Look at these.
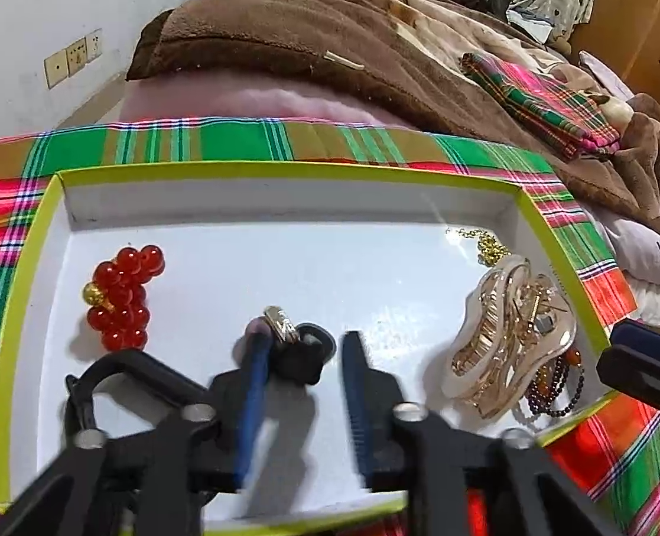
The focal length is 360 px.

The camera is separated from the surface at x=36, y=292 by 11.3 cm.
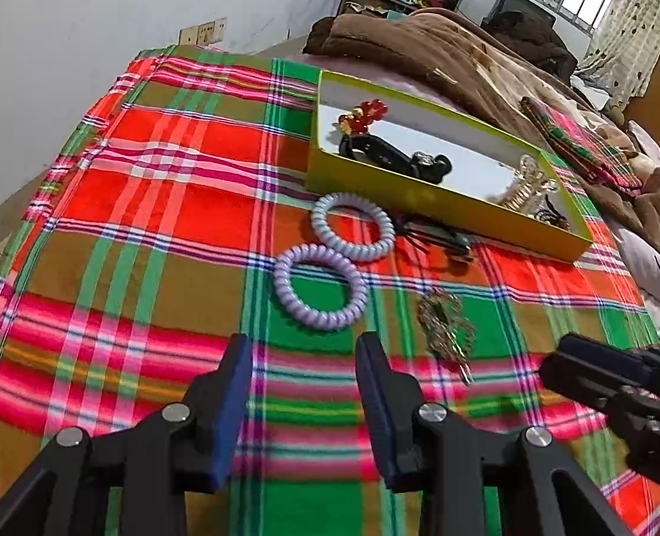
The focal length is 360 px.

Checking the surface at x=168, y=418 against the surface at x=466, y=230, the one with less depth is the surface at x=168, y=418.
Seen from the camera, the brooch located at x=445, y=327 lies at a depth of 20.6 cm.
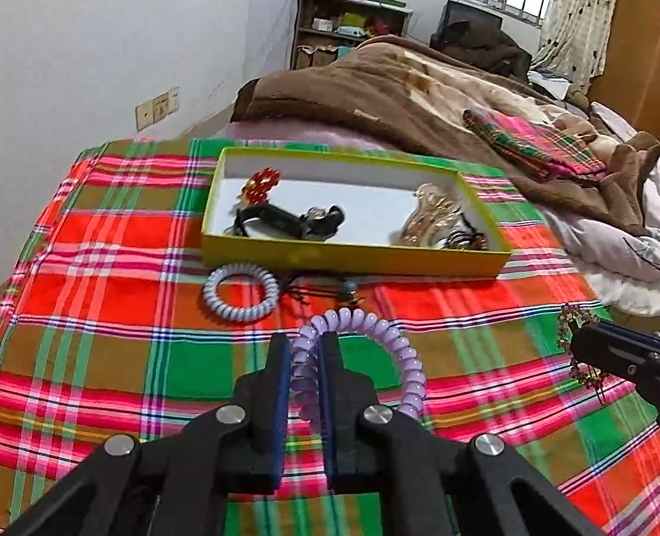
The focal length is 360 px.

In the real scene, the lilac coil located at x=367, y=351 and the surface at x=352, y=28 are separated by 235.2 cm, point to point.
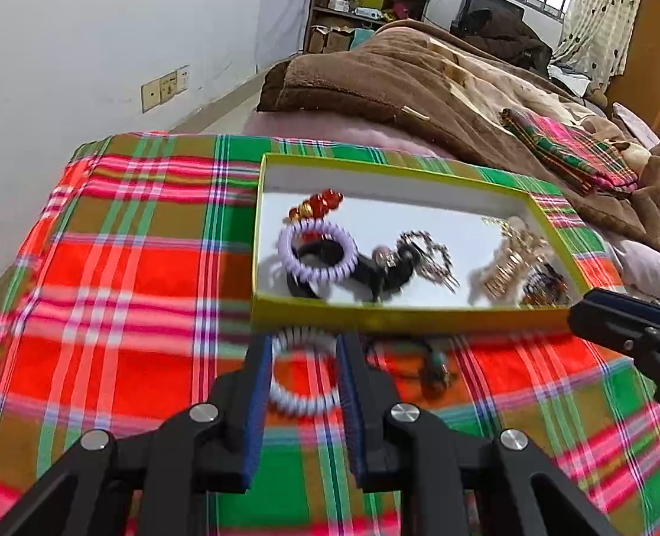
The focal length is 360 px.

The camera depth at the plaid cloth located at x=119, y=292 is 20.3 cm.
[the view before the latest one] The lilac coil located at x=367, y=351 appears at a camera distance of 25.0 cm.
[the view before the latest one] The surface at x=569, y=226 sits 57.2 cm from the camera.
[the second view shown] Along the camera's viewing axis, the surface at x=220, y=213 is 20.5 cm out.
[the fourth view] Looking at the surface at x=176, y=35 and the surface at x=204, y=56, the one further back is the surface at x=204, y=56.
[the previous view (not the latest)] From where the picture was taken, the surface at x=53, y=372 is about 18.1 cm away.
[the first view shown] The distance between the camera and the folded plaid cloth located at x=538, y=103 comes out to 51.3 cm.
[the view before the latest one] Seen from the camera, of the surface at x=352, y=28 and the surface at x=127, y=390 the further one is the surface at x=352, y=28.
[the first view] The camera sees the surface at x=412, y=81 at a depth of 39.2 cm.
